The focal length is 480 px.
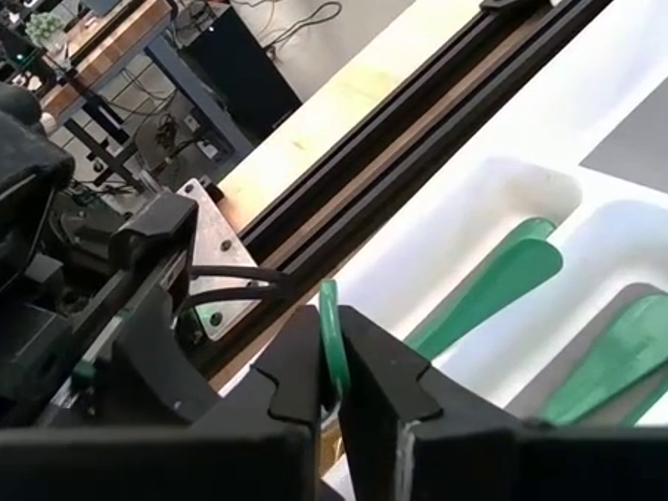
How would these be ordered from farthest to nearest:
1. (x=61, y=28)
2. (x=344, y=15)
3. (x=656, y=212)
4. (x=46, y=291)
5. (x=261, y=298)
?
(x=344, y=15), (x=61, y=28), (x=261, y=298), (x=656, y=212), (x=46, y=291)

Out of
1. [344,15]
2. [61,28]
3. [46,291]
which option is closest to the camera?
[46,291]

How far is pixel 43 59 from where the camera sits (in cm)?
137.6

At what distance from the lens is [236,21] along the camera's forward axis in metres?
1.91

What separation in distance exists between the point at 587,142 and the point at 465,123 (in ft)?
0.26

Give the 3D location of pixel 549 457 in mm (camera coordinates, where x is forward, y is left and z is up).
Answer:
(37, -15, -15)

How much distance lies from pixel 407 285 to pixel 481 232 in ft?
0.14

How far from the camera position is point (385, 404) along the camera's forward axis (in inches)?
2.75

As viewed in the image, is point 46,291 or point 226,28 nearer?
point 46,291

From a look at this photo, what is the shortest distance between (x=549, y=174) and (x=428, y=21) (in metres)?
0.26

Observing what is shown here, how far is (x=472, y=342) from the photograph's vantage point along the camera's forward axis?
0.607ft

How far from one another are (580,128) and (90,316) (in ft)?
0.73

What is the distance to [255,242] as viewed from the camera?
1.090 ft

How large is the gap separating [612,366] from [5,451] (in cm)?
19.4

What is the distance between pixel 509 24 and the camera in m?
0.34

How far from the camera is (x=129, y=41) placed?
1.29 meters

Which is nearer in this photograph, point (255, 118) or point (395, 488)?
point (395, 488)

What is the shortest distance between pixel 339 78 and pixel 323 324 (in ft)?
1.28

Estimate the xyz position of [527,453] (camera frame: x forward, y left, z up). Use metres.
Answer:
(0.039, -0.015, -0.016)

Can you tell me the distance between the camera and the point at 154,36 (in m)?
1.33

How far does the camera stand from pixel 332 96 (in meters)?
0.43

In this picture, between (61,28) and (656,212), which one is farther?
(61,28)

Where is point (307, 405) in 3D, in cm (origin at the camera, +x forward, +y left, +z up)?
(6.2, 0.4, -2.0)
